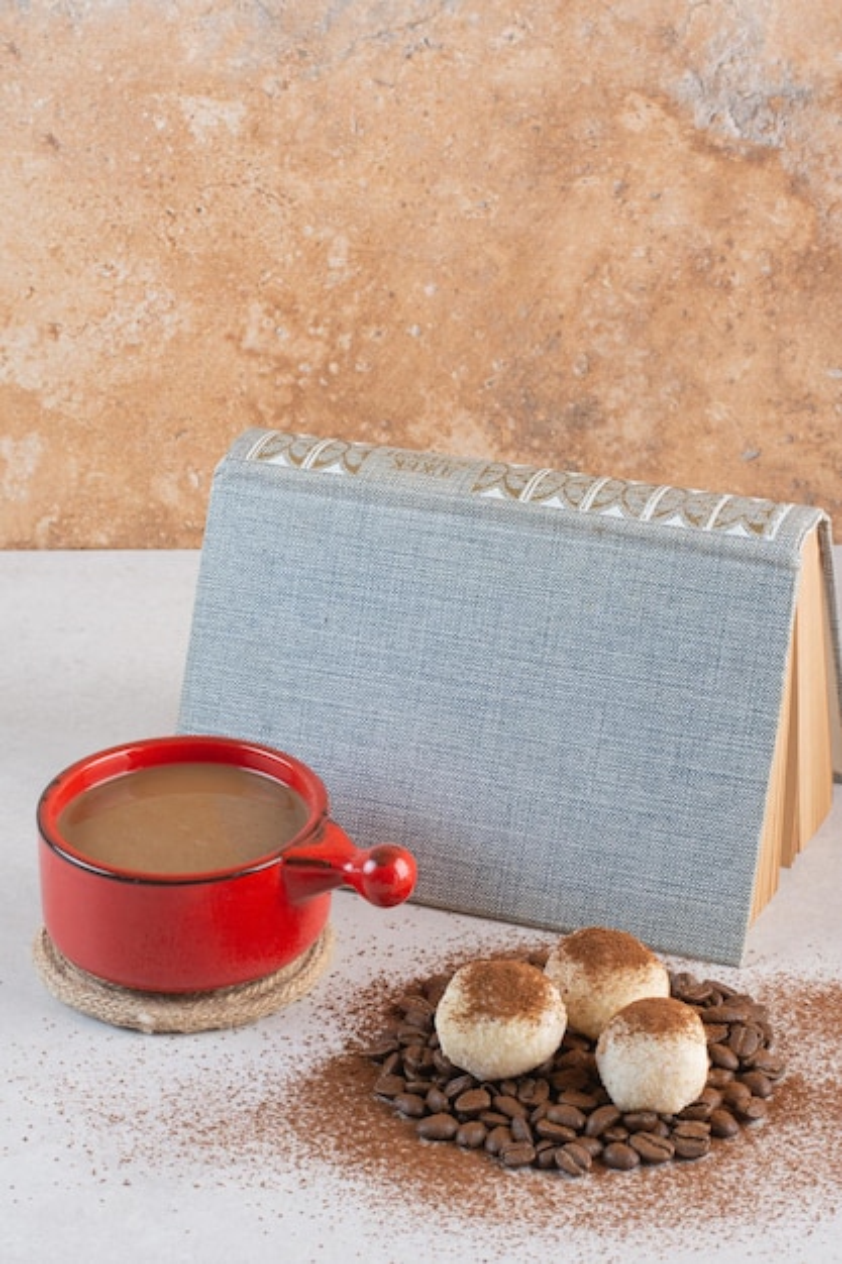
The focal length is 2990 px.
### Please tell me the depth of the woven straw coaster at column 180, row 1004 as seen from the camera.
About 961 mm from the camera.

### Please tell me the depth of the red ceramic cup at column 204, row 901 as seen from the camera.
About 943 mm from the camera.

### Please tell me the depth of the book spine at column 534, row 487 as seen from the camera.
About 1040 mm from the camera.

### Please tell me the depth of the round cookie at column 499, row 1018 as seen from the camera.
About 913 mm from the camera.

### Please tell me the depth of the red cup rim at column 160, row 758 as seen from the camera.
About 1008 mm from the camera.

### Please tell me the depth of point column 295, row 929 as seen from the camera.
About 970 mm from the camera.

